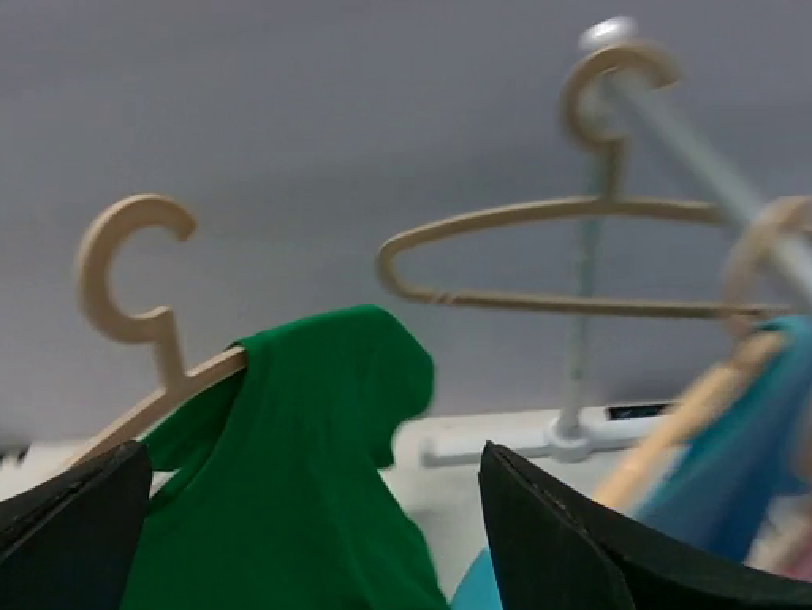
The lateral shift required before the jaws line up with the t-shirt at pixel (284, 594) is 4 centimeters to the left.
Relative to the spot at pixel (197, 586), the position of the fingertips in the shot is higher.
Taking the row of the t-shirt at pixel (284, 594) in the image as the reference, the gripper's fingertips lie above it.
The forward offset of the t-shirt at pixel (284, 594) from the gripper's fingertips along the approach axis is 11 centimeters.
